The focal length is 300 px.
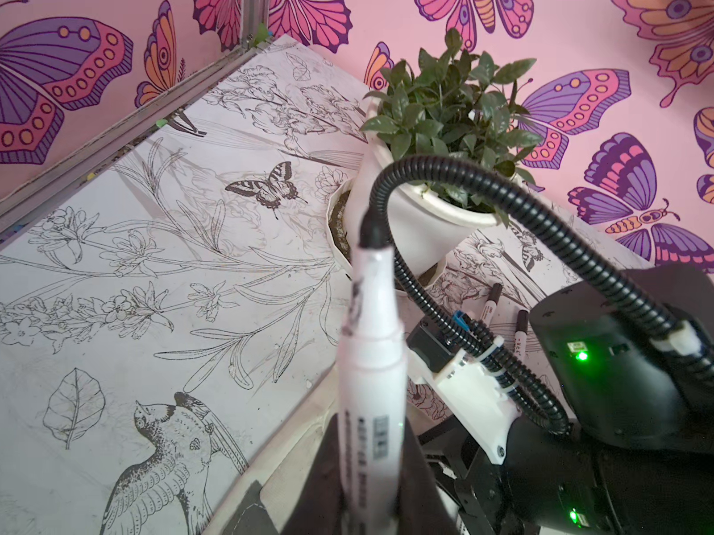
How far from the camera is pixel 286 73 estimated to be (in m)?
0.48

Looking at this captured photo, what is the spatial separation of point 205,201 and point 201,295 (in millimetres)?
103

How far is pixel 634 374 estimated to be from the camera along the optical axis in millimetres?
121

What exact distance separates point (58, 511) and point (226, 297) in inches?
6.42

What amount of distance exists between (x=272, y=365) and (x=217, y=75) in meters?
0.40

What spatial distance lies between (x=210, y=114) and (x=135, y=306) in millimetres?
247

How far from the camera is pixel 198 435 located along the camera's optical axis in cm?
23.9

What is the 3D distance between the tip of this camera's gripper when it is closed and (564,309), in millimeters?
118

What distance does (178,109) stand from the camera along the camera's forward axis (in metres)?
0.38

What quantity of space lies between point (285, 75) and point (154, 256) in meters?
0.34

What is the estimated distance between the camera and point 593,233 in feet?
1.90

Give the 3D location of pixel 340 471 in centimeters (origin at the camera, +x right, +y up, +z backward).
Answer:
(-0.3, -3.9, -6.2)

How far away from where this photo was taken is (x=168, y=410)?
0.788 ft

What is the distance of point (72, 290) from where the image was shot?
255 mm

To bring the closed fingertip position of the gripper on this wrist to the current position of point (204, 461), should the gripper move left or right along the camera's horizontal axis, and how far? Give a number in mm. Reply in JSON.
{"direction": "left", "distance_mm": 117}

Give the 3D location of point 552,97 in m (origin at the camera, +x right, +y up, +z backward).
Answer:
(0.321, 0.262, -0.476)

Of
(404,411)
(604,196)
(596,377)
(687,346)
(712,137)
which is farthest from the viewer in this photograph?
(604,196)

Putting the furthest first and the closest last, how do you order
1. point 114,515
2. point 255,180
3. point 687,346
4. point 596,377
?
point 255,180 > point 114,515 > point 596,377 > point 687,346

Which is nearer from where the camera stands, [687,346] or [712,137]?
[687,346]

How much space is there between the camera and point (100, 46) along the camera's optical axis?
1.072 feet

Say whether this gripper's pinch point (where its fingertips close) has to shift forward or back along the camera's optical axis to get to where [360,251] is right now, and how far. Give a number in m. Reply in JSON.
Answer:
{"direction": "back", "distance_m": 0.041}

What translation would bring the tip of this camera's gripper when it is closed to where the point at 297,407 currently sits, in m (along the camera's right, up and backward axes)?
(-0.055, -0.066, -0.174)

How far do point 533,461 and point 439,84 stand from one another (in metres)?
0.24

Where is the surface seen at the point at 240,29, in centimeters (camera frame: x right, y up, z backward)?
(-20.7, 39.7, -53.5)

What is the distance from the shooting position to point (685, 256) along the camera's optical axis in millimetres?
583

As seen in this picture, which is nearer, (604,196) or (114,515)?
(114,515)

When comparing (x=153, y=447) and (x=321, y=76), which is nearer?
(x=153, y=447)
